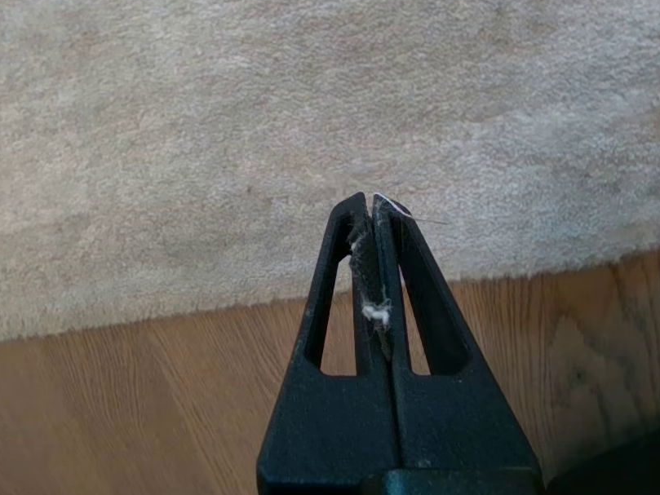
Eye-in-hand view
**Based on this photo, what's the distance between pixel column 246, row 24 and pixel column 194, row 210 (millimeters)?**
164 mm

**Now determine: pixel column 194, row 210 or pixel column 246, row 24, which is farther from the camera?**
Pixel column 194, row 210

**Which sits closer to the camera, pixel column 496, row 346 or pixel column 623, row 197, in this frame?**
Pixel column 623, row 197

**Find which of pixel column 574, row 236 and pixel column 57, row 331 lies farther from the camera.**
Pixel column 57, row 331

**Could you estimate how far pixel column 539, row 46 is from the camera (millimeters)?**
385 mm

